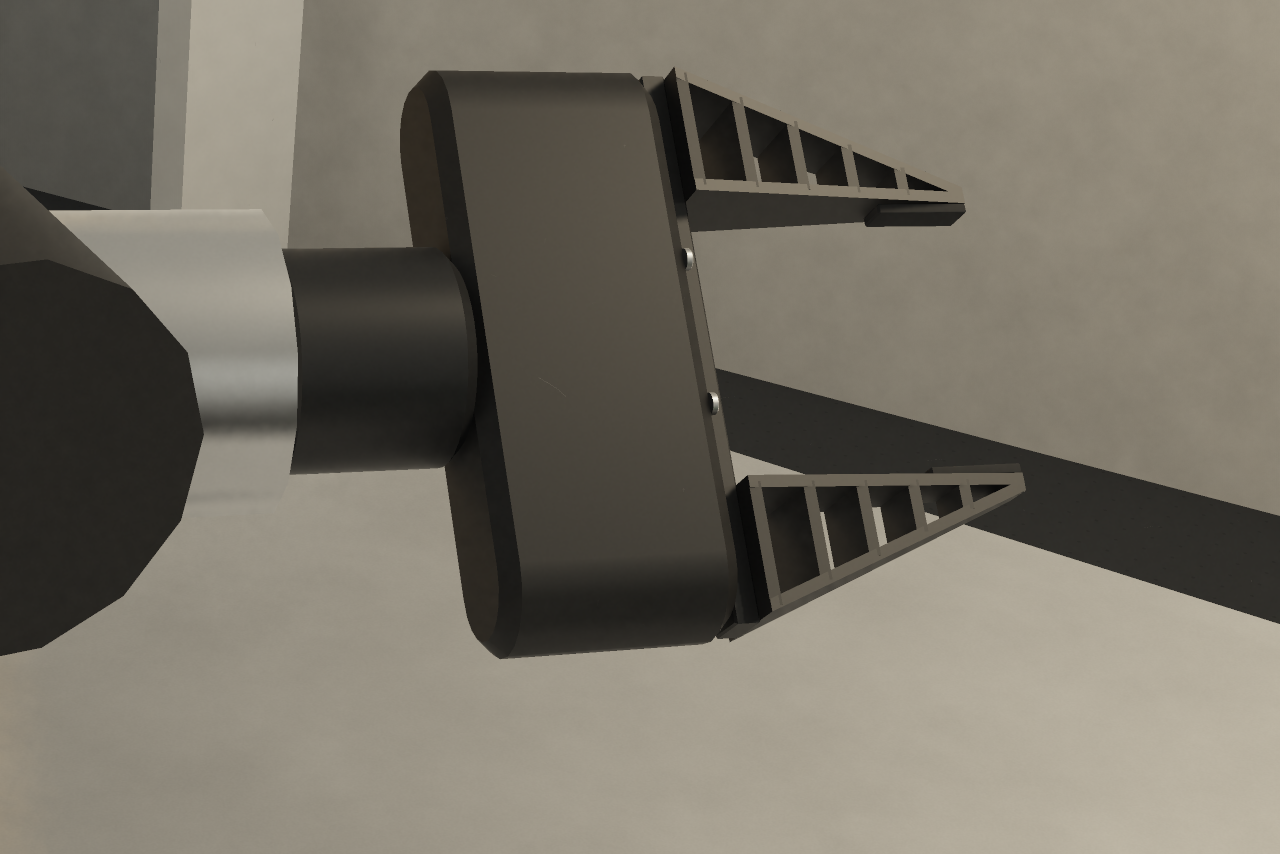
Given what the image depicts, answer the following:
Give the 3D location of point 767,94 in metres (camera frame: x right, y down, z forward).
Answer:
(0.125, -0.327, 2.592)

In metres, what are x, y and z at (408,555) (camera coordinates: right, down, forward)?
(-0.082, 0.045, 0.932)

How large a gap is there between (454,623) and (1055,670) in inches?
8.19

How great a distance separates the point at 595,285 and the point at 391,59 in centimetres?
220.3

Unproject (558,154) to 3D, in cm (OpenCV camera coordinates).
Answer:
(-1.8, -5.9, 57.6)

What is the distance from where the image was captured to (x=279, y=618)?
881mm

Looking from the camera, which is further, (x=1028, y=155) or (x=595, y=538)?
(x=1028, y=155)

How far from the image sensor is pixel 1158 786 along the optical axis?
850 millimetres

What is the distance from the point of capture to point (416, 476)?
99.0 cm

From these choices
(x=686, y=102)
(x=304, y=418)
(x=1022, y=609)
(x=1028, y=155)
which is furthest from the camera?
(x=1028, y=155)

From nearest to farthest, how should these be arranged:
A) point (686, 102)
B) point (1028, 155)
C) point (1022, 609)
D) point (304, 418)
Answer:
point (304, 418) → point (686, 102) → point (1022, 609) → point (1028, 155)

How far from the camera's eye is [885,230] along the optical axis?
259.8 centimetres

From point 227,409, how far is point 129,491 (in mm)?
25

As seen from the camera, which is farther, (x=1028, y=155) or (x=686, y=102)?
(x=1028, y=155)

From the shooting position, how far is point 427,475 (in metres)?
0.992

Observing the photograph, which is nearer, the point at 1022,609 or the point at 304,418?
the point at 304,418

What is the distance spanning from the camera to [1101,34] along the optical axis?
2450mm

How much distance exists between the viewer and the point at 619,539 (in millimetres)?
549

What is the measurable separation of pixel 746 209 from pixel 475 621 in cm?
11.9

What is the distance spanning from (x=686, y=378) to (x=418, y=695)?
0.307 meters

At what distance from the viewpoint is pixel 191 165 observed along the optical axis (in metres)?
2.522

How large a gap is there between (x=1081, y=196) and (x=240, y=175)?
0.822 metres

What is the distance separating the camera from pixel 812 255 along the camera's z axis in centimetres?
263.6
